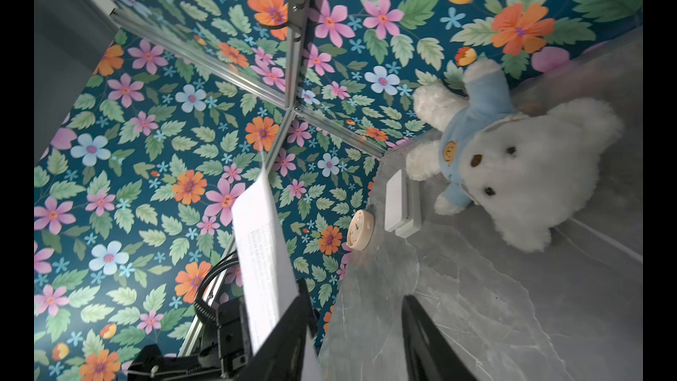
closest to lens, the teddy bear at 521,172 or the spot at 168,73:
teddy bear at 521,172
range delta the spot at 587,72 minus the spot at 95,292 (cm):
-33.3
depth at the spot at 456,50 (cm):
37.5
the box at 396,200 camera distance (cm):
49.9
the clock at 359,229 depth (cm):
68.7
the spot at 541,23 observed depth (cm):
29.1
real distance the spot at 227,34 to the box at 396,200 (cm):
58.4
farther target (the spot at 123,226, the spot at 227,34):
spot at 123,226
